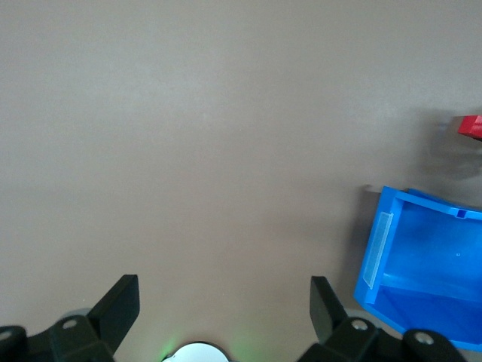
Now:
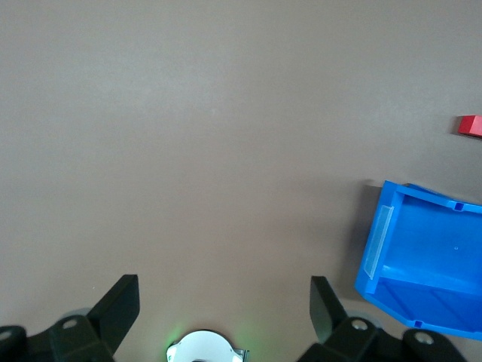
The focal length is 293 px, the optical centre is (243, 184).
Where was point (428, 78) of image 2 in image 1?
[426, 80]
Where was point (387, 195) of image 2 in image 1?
[386, 201]
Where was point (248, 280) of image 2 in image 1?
[243, 290]
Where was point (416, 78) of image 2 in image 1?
[414, 80]
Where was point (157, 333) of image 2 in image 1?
[150, 346]
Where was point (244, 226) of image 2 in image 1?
[239, 235]
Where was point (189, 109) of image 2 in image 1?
[180, 115]
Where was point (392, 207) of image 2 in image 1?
[391, 214]
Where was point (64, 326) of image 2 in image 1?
on the gripper
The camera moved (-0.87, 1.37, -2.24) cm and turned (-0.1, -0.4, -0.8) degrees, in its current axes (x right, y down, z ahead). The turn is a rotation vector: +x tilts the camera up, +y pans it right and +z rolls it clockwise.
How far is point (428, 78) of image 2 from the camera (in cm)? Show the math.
Same point in image 1: (426, 80)
Lens distortion: small
Without the rotation = (426, 80) rotated by (0.1, 0.4, 0.8) degrees = (430, 82)
Disparity in y = 82 - 78 = 4 px, too small to triangulate
Depth by eye: about 58.4 cm
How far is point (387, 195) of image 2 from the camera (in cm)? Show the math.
Same point in image 1: (386, 201)
Lens distortion: small
Without the rotation = (386, 201) rotated by (0.1, 0.4, 0.8) degrees = (388, 203)
Disparity in y = 203 - 195 = 8 px, too small to triangulate
Depth by eye: about 57.4 cm
